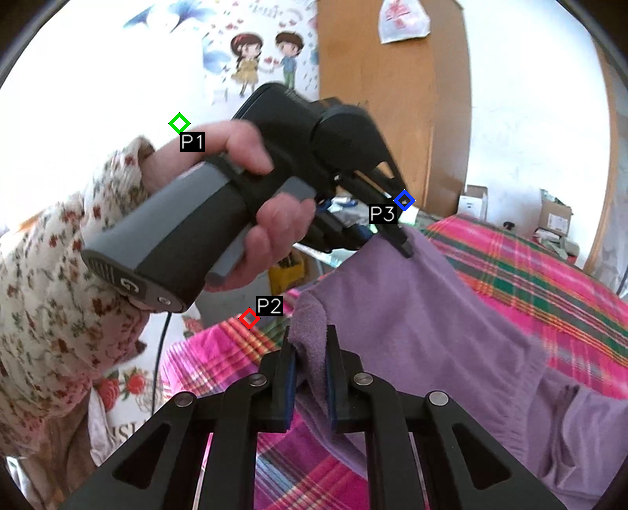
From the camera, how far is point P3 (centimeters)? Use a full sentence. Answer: In camera coordinates, point P3 has a depth of 19.0 centimetres.
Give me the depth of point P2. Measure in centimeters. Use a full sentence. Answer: In this image, the depth of point P2 is roughly 25.4 centimetres.
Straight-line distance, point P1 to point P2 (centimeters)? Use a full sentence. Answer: The real-world distance between point P1 and point P2 is approximately 126.7 centimetres.
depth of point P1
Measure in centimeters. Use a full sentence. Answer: Looking through the camera, point P1 is about 97.2 centimetres away.
